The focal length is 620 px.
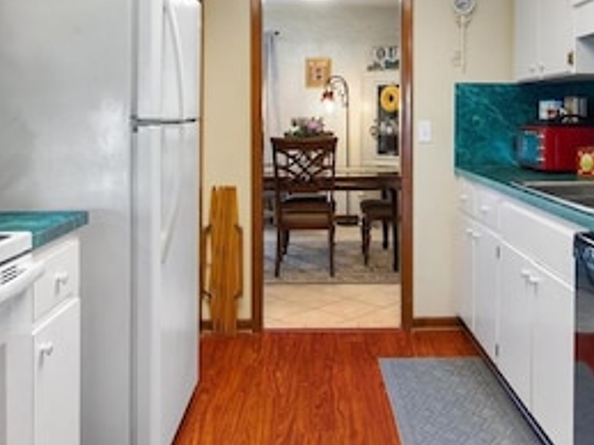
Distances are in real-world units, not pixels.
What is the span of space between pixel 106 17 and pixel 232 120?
159cm

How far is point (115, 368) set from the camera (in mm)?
2125

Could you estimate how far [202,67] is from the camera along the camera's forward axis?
11.3 ft

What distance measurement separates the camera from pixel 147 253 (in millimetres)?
2067

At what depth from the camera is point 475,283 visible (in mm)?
3123

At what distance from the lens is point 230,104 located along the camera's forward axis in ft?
11.5

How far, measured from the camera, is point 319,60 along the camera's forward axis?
685 centimetres

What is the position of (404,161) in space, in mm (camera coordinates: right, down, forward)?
(624, -360, 3521)

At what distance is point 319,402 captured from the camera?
2814 mm

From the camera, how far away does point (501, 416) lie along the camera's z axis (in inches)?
103

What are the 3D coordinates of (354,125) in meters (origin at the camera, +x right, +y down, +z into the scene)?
(0.67, -1.13, 6.98)

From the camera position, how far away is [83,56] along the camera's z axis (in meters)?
1.96

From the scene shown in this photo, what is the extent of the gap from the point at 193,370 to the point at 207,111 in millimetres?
1427

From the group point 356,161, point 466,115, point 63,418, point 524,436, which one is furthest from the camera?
point 356,161

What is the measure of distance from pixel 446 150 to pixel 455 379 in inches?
49.3

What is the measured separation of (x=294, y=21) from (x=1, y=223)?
5560 millimetres

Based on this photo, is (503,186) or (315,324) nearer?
(503,186)

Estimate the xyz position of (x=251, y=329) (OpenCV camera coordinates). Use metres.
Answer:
(-0.24, 0.57, 3.65)

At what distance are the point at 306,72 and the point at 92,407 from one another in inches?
209

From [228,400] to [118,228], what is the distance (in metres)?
1.13

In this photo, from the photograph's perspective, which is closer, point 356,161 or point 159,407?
point 159,407

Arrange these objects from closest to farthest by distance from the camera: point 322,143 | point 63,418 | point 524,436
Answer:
1. point 63,418
2. point 524,436
3. point 322,143

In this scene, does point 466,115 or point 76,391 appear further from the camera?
point 466,115
